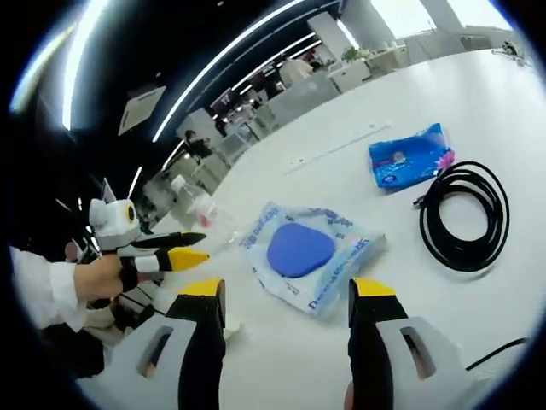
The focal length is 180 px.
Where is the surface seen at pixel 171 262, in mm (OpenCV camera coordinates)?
(-118, 67, 158)

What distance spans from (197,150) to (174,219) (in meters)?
1.85

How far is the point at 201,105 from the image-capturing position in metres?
4.55

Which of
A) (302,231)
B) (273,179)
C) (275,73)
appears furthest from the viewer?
(275,73)

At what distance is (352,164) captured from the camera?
0.979 ft

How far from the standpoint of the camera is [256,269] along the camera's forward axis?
0.770 ft

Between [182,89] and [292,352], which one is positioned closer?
[292,352]

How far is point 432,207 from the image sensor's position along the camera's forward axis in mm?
131

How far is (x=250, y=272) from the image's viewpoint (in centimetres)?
25.9

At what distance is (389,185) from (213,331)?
229 mm

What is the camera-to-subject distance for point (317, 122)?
626mm

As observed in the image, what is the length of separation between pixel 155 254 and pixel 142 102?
11.315ft

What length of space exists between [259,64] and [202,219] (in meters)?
5.59

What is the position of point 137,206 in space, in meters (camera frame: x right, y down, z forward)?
(-4.032, 0.179, 3.824)

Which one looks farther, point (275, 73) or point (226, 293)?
point (275, 73)

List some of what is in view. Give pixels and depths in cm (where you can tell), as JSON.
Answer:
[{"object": "small blue tissue pack", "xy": [408, 156], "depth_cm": 20.3}, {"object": "coiled black cable", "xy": [466, 216]}]

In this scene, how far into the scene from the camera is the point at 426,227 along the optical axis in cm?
13.8

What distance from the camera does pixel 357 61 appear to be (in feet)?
7.36
